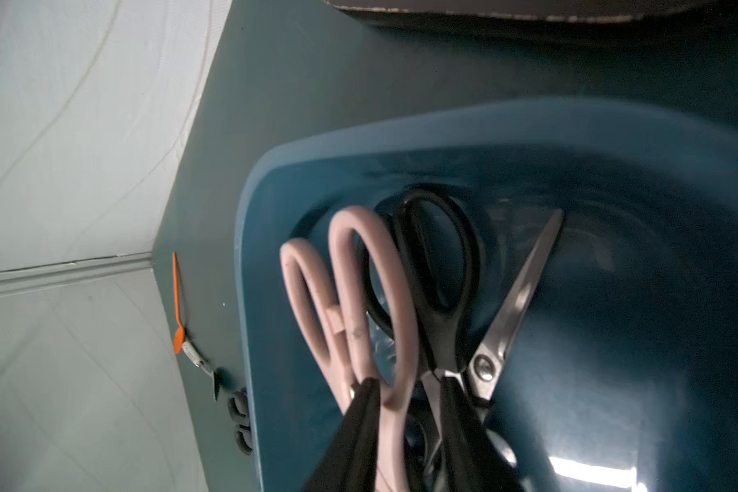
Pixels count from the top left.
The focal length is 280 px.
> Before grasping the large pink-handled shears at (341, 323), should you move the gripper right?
No.
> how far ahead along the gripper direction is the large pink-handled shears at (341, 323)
2.2 cm.
